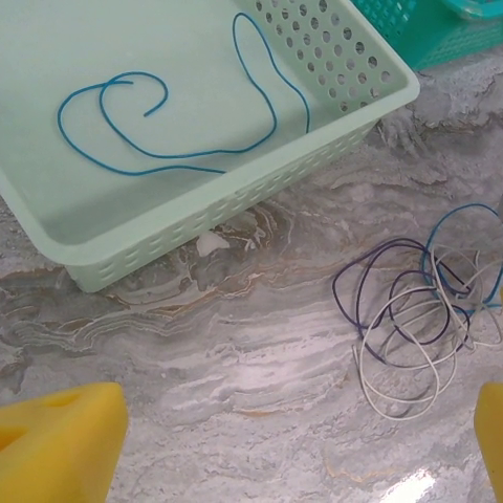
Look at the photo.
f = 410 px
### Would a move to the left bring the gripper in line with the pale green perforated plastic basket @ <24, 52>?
yes

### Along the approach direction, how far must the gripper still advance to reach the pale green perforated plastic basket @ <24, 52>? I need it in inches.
9.7 in

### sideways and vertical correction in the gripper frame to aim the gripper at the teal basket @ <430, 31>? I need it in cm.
right: 10.8 cm and up: 9.1 cm

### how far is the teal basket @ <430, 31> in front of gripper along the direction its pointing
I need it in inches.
12.5 in

